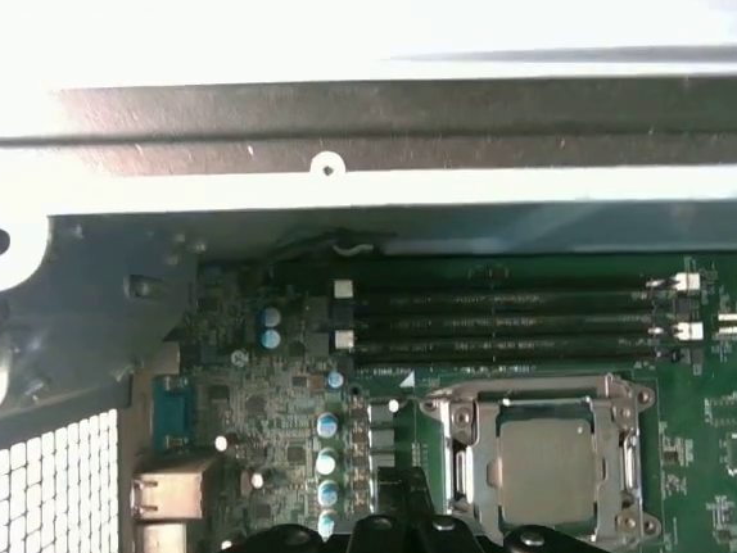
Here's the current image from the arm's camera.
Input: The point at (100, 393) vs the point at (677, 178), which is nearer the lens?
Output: point at (677, 178)
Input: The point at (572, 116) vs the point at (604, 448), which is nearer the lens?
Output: point at (572, 116)
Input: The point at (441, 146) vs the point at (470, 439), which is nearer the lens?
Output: point at (441, 146)
